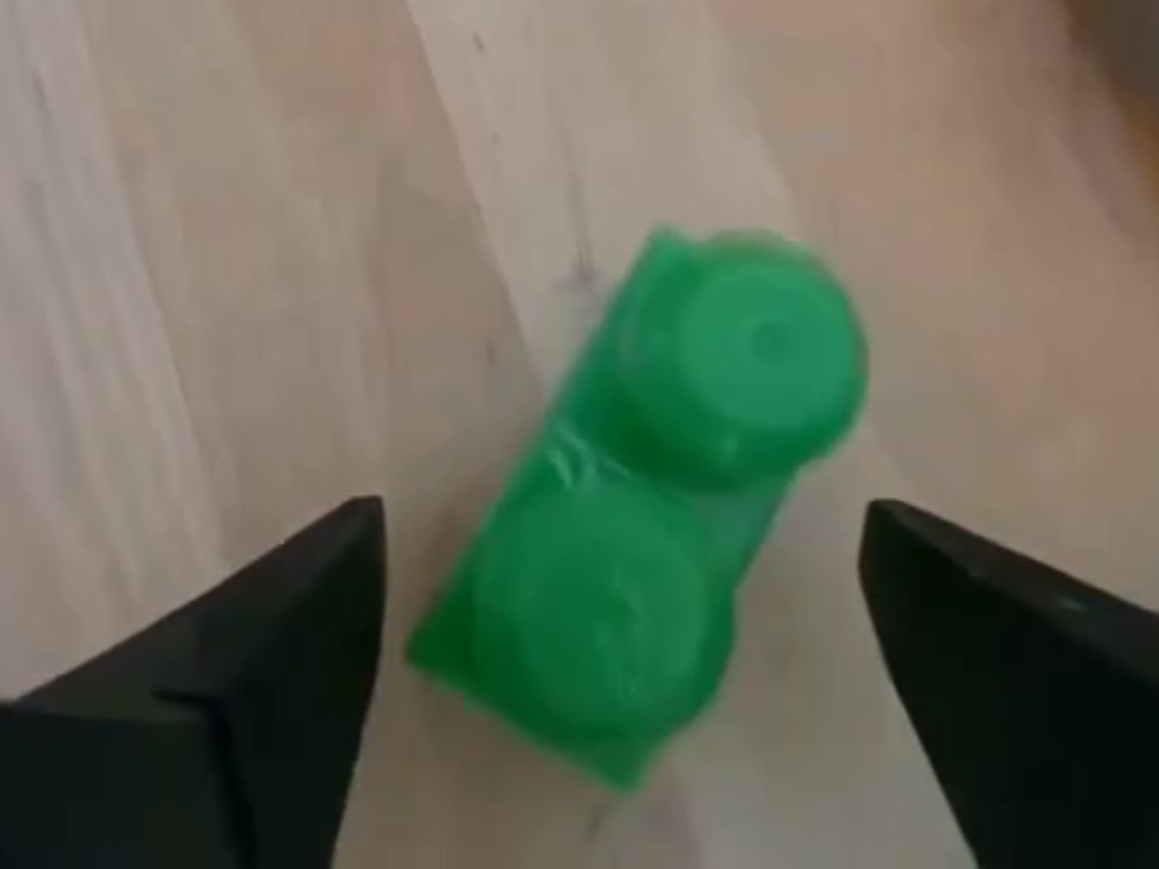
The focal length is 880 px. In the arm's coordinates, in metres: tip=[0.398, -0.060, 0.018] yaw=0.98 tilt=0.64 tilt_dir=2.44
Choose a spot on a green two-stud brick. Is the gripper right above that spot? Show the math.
Green two-stud brick: at (643, 504)
Where the gripper would land: (634, 536)
Error right in the image ≈ -0.003 m
Error up in the image ≈ 0.001 m
Image right, in the arm's axes = (cos(yaw), sin(yaw)) = (cos(0.98), sin(0.98)) = (0.557, 0.830)
Image up, in the arm's axes = (-sin(yaw), cos(yaw)) = (-0.830, 0.557)
Move = error right × image right + error up × image up = -0.003 × (0.557, 0.830) + 0.001 × (-0.830, 0.557) = (-0.003, -0.002) m
New position = tip + move = (0.398, -0.060) + (-0.003, -0.002) = (0.395, -0.062) m
Distance to move = √((-0.003)² + (-0.002)²) = 0.004 m
Lined up (within 0.02 m)? 0.004 < 0.02, so yes
